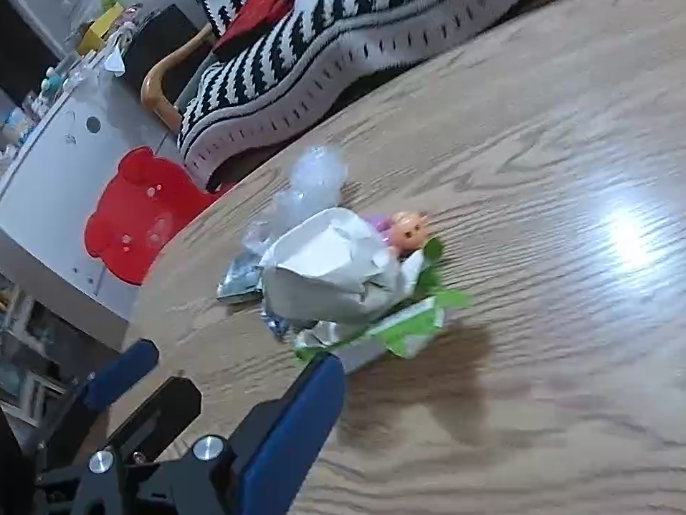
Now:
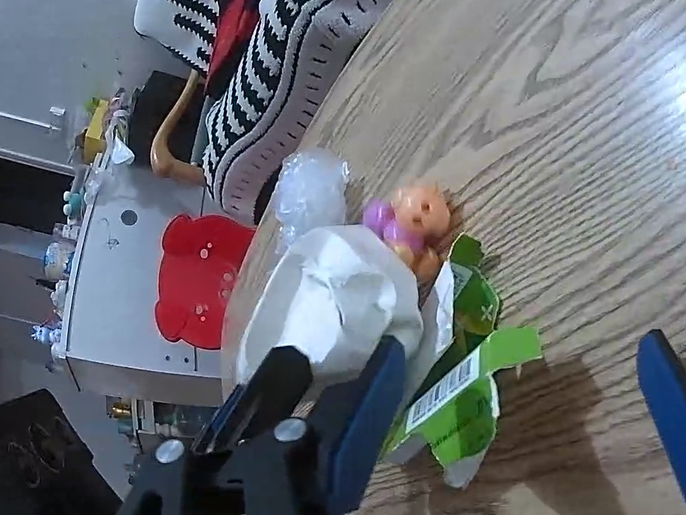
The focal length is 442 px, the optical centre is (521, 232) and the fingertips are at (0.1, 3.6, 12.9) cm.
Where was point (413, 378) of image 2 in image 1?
[380, 311]
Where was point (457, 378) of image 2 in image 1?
[415, 309]
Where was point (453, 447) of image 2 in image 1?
[410, 343]
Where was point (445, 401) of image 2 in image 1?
[404, 316]
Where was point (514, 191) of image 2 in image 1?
[475, 224]
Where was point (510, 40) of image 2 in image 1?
[503, 133]
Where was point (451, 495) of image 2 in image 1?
[358, 411]
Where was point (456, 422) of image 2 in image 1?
[409, 327]
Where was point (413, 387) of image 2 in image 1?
[380, 313]
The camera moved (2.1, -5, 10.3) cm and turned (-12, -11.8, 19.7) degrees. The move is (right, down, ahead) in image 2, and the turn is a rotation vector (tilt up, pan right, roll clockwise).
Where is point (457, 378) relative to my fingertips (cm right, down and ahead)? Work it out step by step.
Match in image 1: (415, 309)
Lens distortion: small
Without the rotation = (415, 309) rotated by (12, 11.8, -19.7) degrees = (523, 231)
Disparity in y = 231 - 378 = -147 px
Pixels from centre = 231 - 232 = -1 px
Depth = (focal length · move down - pixels from centre · move ahead) / disparity = (442 · (-5) - (-1) · 10.3) / (-147) = (-2210 - (-10.3)) / (-147) = -2199.7 / (-147) = 15.0 cm
Right of the camera ≈ -2.3 cm
Down from the camera ≈ 5.2 cm
From the fingertips = (right, down, depth) - fingertips = (-2.3, 5.2, 15.0) - (0.1, 3.6, 12.9) = (-2.4, 1.6, 2.1) cm
Would the fingertips close on that exact spot? no
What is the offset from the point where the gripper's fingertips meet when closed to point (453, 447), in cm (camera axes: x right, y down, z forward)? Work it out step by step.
Match in image 1: (410, 343)
Lens distortion: noticeable, but triangulation still works here
Without the rotation = (410, 343) rotated by (12, 11.8, -19.7) degrees = (530, 262)
Disparity in y = 262 - 447 = -185 px
Pixels from centre = 262 - 232 = 30 px
Depth = (focal length · move down - pixels from centre · move ahead) / disparity = (442 · (-5) - 30 · 10.3) / (-185) = (-2210 - 309) / (-185) = -2519 / (-185) = 13.6 cm
Right of the camera ≈ -2.3 cm
Down from the camera ≈ 7.3 cm
From the fingertips = (right, down, depth) - fingertips = (-2.3, 7.3, 13.6) - (0.1, 3.6, 12.9) = (-2.4, 3.7, 0.7) cm
Would the fingertips close on that exact spot? no
